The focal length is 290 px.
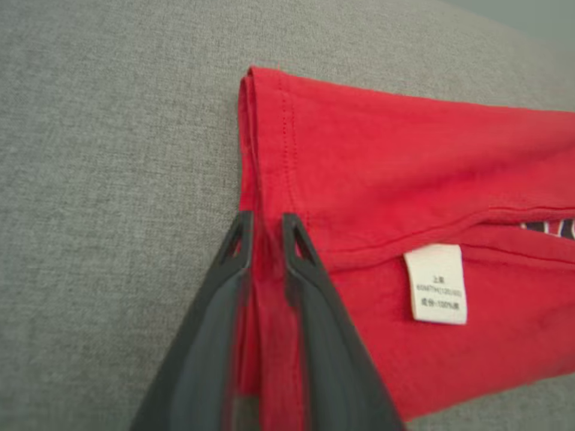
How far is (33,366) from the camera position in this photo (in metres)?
0.078

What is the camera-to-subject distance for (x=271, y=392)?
0.312 ft

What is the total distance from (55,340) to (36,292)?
17 mm

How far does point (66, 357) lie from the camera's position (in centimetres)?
8.1

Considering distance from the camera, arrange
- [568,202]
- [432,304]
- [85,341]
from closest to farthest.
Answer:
1. [85,341]
2. [432,304]
3. [568,202]

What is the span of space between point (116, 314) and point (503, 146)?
207mm

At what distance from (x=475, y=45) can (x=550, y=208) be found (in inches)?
6.78

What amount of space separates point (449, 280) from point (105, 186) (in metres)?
0.142

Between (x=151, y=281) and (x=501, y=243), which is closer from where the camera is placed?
(x=151, y=281)

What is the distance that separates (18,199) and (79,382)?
6.5 cm

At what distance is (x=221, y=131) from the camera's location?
131 millimetres

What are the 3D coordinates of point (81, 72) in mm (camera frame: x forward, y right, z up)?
(123, -94, 66)

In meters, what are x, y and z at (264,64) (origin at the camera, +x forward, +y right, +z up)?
(0.161, -0.013, 0.084)

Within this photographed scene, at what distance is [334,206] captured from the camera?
12.6 centimetres

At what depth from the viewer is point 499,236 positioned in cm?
14.8

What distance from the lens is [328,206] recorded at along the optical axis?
12.5 centimetres

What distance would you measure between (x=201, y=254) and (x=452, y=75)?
218mm

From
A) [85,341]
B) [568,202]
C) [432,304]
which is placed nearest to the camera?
[85,341]

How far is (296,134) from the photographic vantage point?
140mm

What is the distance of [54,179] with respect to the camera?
0.099 metres

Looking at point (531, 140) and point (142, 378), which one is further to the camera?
point (531, 140)

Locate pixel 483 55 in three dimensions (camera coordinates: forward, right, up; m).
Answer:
(0.251, 0.163, 0.134)
